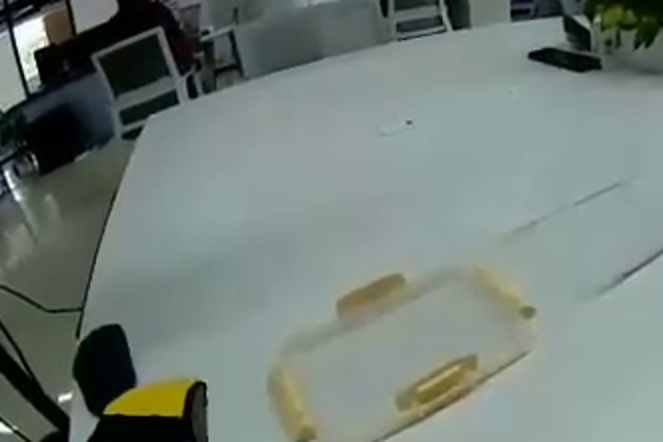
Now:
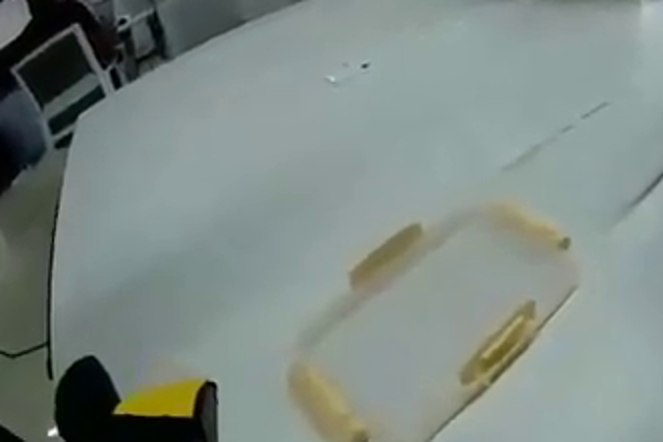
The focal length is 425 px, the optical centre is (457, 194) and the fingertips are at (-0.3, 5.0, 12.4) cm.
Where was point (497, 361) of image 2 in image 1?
[434, 397]
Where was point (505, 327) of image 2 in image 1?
[441, 371]
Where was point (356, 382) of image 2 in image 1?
[317, 391]
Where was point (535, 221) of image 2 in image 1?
[506, 289]
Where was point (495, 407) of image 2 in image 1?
[425, 435]
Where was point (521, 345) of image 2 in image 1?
[461, 389]
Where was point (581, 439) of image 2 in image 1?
out of view
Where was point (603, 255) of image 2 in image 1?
[563, 327]
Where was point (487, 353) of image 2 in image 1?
[422, 388]
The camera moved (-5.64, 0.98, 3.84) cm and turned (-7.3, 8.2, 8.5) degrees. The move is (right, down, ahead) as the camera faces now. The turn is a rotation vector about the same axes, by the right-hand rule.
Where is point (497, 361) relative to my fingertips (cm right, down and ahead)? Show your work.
Match in image 1: (434, 397)
Lens distortion: noticeable, but triangulation still works here
Without the rotation = (434, 397) rotated by (7.3, -8.2, -8.5) degrees = (400, 342)
Disparity in x = 400 − 497 = -97 px
Pixels from centre = 400 − 457 = -57 px
Depth = (focal length × move right − pixels from centre × move ahead) ÷ disparity = (425 × (-5.64) − (-57) × 3.84) ÷ (-97) = (-2397 − (-218.88)) ÷ (-97) = -2178.12 ÷ (-97) = 22.5 cm
Right of the camera ≈ 2.3 cm
Down from the camera ≈ 9.4 cm
From the fingertips = (right, down, depth) − fingertips = (2.3, 9.4, 22.5) − (-0.3, 5.0, 12.4) = (2.6, 4.4, 10.1) cm
Between the fingers? no
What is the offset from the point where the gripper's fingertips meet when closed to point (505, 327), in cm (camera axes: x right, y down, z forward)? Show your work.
Match in image 1: (441, 371)
Lens distortion: small
Without the rotation = (441, 371) rotated by (7.3, -8.2, -8.5) degrees = (403, 317)
Disparity in x = 403 − 505 = -102 px
Pixels from centre = 403 − 457 = -54 px
Depth = (focal length × move right − pixels from centre × move ahead) ÷ disparity = (425 × (-5.64) − (-54) × 3.84) ÷ (-102) = (-2397 − (-207.36)) ÷ (-102) = -2189.64 ÷ (-102) = 21.5 cm
Right of the camera ≈ 2.5 cm
Down from the camera ≈ 7.0 cm
From the fingertips = (right, down, depth) − fingertips = (2.5, 7.0, 21.5) − (-0.3, 5.0, 12.4) = (2.8, 2.0, 9.1) cm
Between the fingers? no
